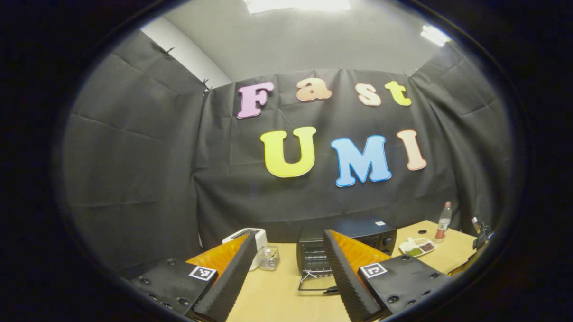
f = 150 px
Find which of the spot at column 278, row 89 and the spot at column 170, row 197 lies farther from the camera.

spot at column 278, row 89

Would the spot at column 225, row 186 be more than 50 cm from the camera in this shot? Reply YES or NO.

YES

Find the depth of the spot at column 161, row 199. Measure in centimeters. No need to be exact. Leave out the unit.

61

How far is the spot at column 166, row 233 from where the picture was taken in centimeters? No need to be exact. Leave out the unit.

56

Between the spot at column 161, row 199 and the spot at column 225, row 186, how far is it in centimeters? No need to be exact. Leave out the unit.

44

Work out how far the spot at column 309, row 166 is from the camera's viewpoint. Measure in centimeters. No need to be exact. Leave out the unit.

90

